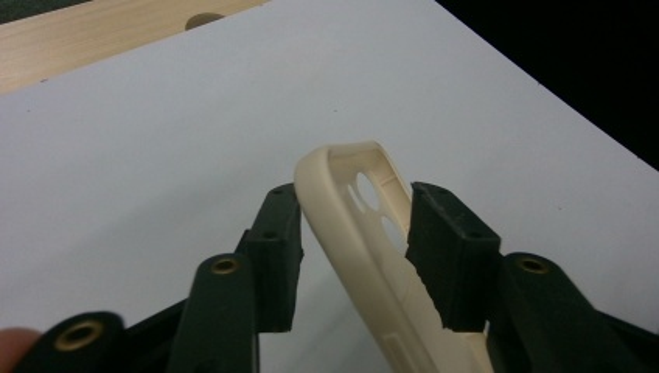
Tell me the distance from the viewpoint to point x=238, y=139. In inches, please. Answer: 10.3 inches
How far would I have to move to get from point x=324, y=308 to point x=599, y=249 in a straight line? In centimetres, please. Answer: 24.4 centimetres
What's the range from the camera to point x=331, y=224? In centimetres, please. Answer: 8.8 centimetres
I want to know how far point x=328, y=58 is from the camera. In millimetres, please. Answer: 326 millimetres
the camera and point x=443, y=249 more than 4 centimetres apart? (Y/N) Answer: Y
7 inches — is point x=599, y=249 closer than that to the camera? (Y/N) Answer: N
